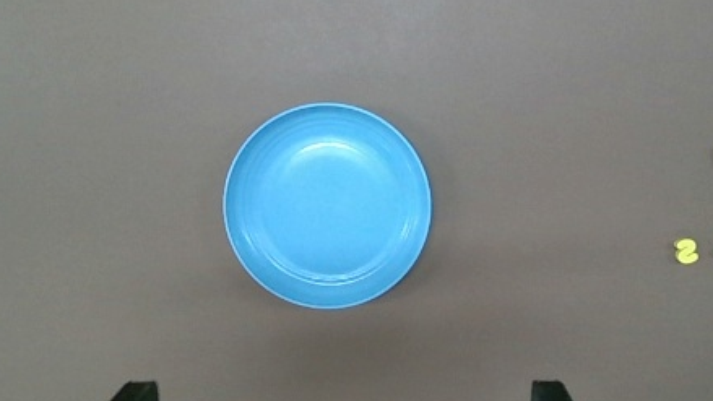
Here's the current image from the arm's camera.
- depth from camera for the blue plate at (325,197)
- Roughly 61.6 cm.
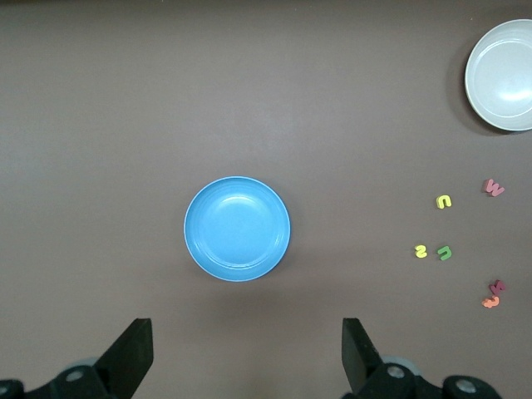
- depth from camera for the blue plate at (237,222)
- Roughly 61.7 cm.
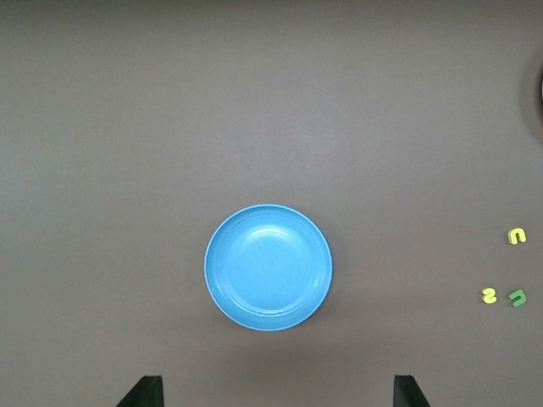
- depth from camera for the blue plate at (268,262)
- Roughly 62.2 cm.
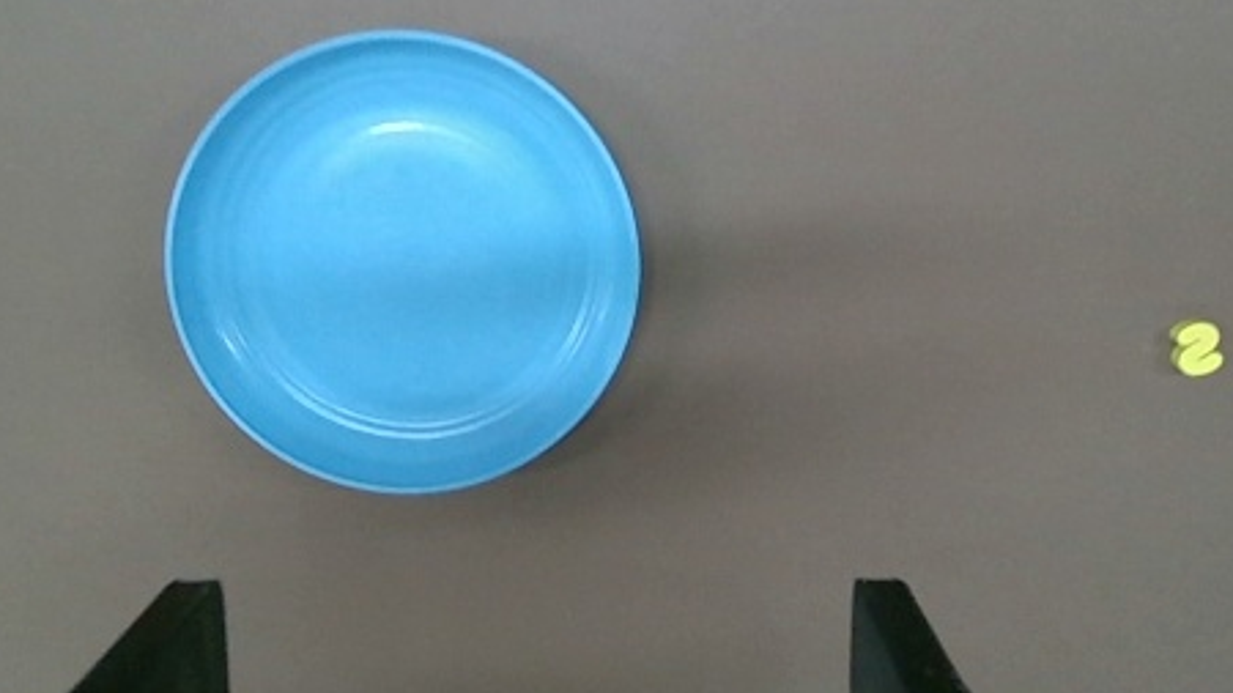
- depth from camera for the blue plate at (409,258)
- Roughly 46.2 cm.
